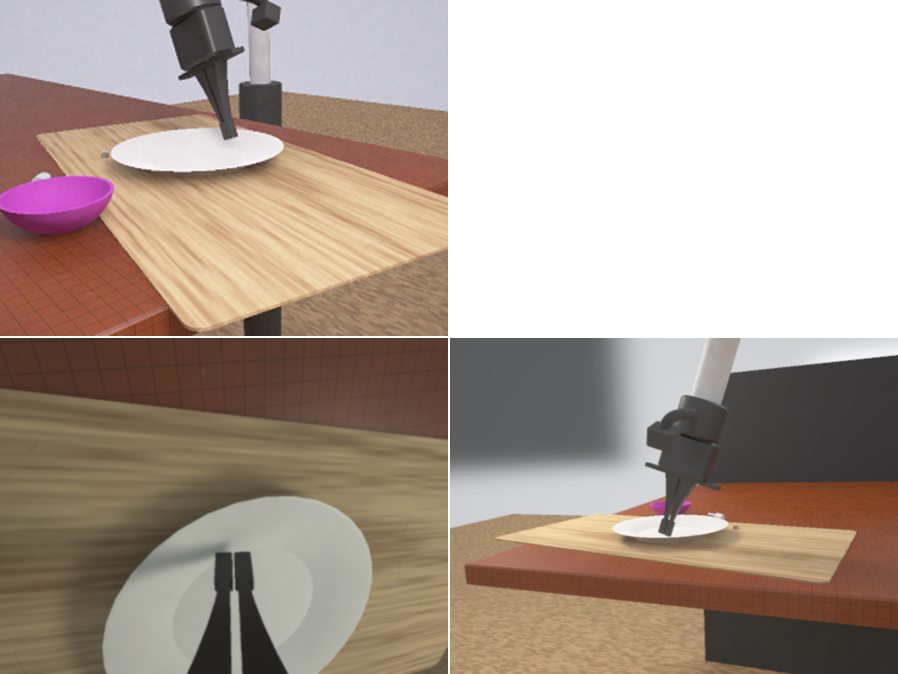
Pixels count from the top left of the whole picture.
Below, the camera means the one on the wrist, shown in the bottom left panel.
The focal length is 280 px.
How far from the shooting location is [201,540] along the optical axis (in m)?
0.145

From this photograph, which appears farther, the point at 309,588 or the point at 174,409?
the point at 309,588

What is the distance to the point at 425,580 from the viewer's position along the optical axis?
25.4cm

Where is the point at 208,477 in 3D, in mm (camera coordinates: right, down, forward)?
(-8, -15, 148)

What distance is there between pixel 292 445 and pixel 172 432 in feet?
0.224

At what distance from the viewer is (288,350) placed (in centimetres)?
13.7

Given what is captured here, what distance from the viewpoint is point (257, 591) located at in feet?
0.613

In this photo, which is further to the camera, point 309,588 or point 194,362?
point 309,588

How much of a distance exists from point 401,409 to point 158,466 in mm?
154

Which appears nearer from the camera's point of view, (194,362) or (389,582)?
(194,362)

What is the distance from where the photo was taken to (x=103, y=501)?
135mm

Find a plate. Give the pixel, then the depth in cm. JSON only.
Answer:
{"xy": [289, 591], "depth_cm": 19.6}

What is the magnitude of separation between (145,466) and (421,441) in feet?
0.594

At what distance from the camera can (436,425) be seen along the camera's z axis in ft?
0.615

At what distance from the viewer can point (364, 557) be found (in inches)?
7.39

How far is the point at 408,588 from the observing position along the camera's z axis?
0.251 m

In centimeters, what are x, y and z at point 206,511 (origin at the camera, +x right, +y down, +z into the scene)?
(-1.0, 0.3, 15.5)

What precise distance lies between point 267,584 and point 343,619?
7.5cm
